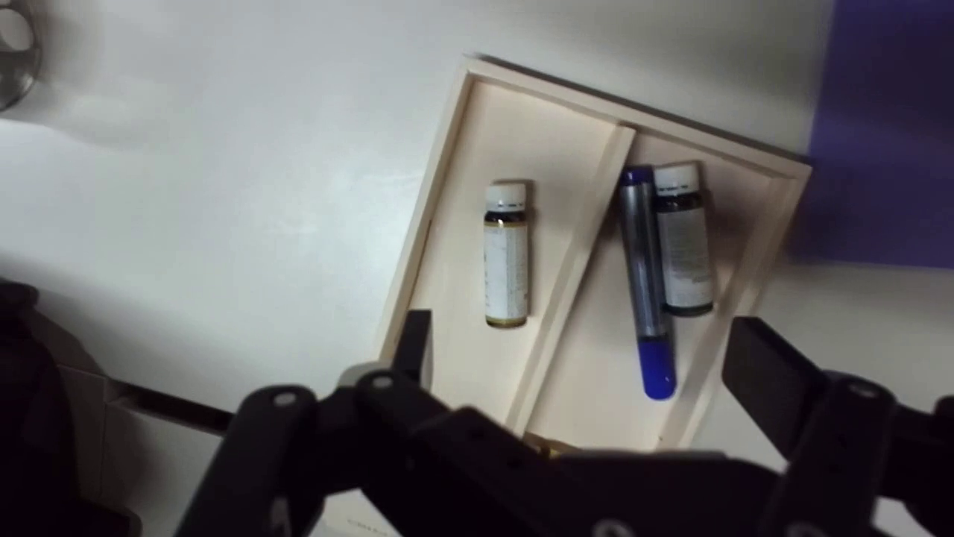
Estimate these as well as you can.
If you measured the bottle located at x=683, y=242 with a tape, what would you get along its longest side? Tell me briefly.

Around 3.2in long.

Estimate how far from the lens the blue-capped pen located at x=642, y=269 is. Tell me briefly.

Roughly 11.5in.

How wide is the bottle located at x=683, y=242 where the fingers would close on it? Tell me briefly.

Maybe 1.0in.

